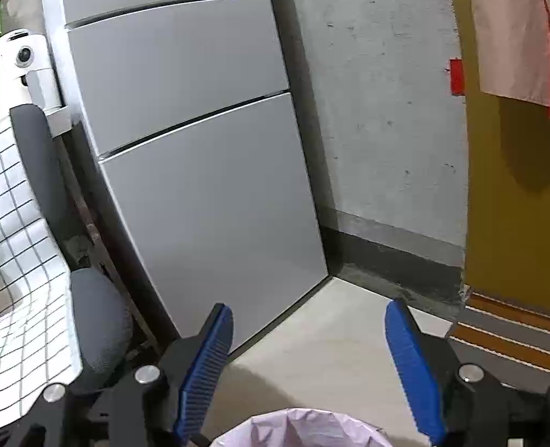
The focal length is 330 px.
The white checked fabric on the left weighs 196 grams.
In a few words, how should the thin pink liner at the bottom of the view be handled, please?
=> Gently, to avoid tearing it.
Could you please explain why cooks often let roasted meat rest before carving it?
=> Resting helps the meat keep more of its juices when it is cut.
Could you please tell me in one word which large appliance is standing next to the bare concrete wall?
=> Fridge
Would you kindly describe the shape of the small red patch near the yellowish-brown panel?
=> The red patch is roughly rectangular.
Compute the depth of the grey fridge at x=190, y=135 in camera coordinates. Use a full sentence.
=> The photo places the grey fridge at x=190, y=135 at a depth of 0.668 meters.
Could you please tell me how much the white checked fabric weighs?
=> The white checked fabric weighs 196 grams.
